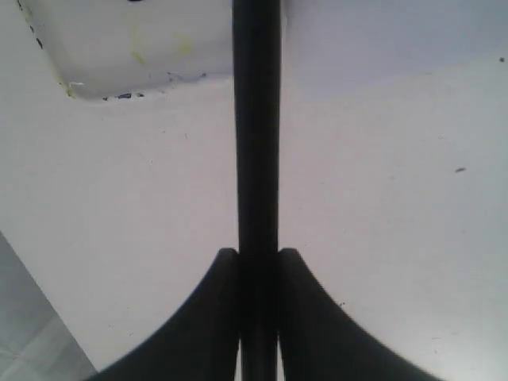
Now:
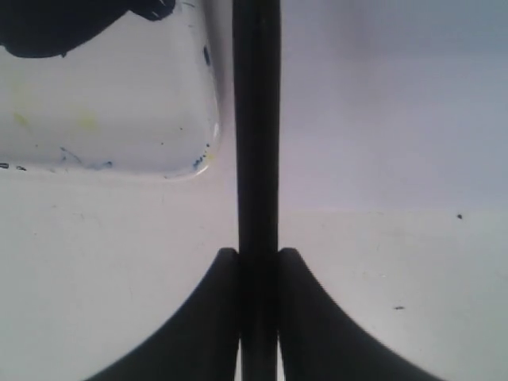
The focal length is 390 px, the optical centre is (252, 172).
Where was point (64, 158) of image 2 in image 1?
[170, 79]
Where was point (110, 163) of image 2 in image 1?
[205, 75]
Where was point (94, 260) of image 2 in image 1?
[197, 176]
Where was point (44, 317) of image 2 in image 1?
[160, 241]
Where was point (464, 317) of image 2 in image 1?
out of view
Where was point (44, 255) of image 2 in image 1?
[159, 179]
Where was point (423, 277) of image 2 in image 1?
[479, 132]
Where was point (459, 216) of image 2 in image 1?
[502, 59]
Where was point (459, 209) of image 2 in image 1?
[500, 54]
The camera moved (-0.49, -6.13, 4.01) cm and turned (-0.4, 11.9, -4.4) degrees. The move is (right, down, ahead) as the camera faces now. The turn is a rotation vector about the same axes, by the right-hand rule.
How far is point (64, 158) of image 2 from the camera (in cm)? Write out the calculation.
Same point in image 1: (170, 79)
Lens distortion: small
Without the rotation = (170, 79) rotated by (0.4, -11.9, 4.4) degrees = (88, 60)
Disparity in y = 60 - 158 = -98 px
Pixels from centre = 60 - 172 = -112 px
Depth = (focal length * move down - pixels from centre * move ahead) / disparity = (390 * (-6.13) - (-112) * 4.01) / (-98) = (-2390.7 - (-449.12)) / (-98) = -1941.58 / (-98) = 19.8 cm
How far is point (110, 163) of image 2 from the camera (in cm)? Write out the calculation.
Same point in image 1: (205, 75)
Lens distortion: small
Without the rotation = (205, 75) rotated by (0.4, -11.9, 4.4) degrees = (128, 61)
Disparity in y = 61 - 163 = -102 px
Pixels from centre = 61 - 172 = -111 px
Depth = (focal length * move down - pixels from centre * move ahead) / disparity = (390 * (-6.13) - (-111) * 4.01) / (-102) = (-2390.7 - (-445.11)) / (-102) = -1945.59 / (-102) = 19.1 cm
